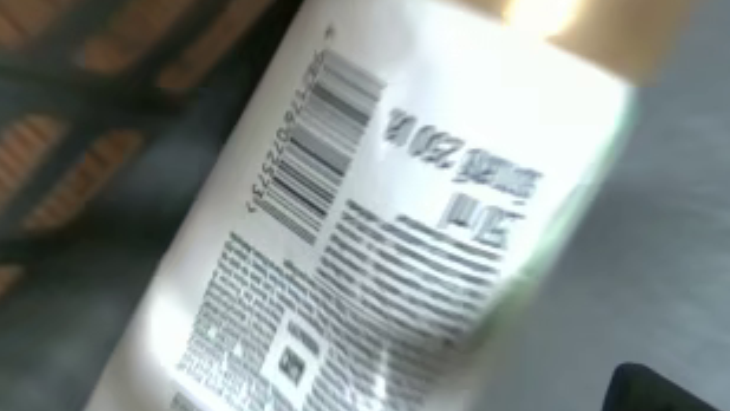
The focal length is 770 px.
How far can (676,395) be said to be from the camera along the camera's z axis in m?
0.090

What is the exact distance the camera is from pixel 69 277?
0.502ft

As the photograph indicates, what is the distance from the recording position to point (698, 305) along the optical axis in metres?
0.147

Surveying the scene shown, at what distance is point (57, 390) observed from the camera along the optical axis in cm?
16.1

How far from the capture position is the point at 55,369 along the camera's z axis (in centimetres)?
16.0

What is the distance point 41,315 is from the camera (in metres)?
0.155

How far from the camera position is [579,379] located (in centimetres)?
15.2

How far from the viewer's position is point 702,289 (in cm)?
14.7
